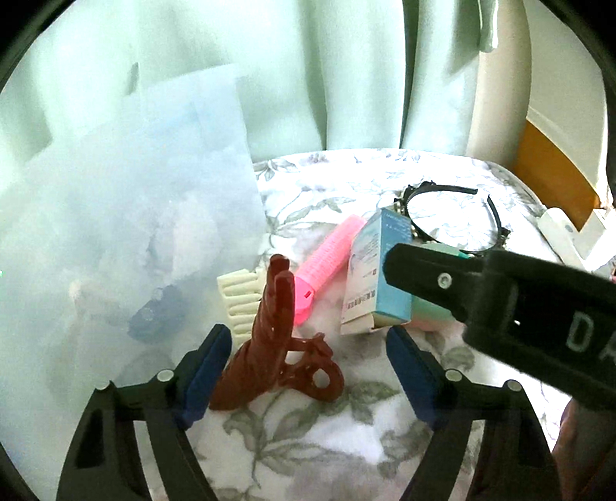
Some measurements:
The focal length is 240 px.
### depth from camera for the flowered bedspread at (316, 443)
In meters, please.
about 0.113 m

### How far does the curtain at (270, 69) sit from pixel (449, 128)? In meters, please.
about 0.279 m

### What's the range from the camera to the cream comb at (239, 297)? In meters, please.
about 0.146 m

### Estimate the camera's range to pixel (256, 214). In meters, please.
about 0.223 m

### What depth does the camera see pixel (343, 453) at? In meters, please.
about 0.106 m

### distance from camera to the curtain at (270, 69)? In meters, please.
about 0.230 m

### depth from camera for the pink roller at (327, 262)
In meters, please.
about 0.180 m

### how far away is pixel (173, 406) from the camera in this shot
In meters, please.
about 0.057 m

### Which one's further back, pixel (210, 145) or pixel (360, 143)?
pixel (360, 143)

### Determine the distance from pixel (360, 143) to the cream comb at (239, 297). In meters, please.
about 0.285 m

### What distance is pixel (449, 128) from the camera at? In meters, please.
about 0.274 m

